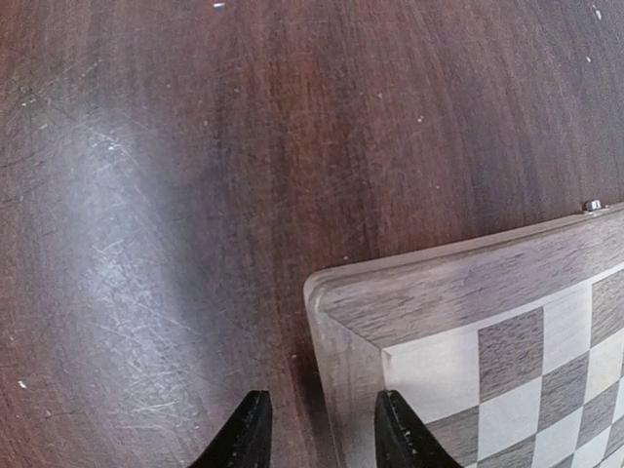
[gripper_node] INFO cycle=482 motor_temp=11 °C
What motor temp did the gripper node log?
It logged a motor temp of 11 °C.
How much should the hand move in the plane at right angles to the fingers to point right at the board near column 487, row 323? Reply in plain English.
Needs 5.4 cm to the right and 2.1 cm up to point at the board near column 487, row 323.
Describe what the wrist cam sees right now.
A dark reddish-brown wooden surface with worn, scuffed patches and a glare on the left. The corner of a wooden checkered board comes in from the lower right, with a small metal piece on its far edge. Two black gripper fingertips show at the bottom.
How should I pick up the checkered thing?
Grip it by the raised wooden rim and lift slowly, keeping it level in case anything inside shifts.
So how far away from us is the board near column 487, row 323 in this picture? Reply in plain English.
Depth: 9.6 cm.
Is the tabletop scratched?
Yes, lots of small scratches.
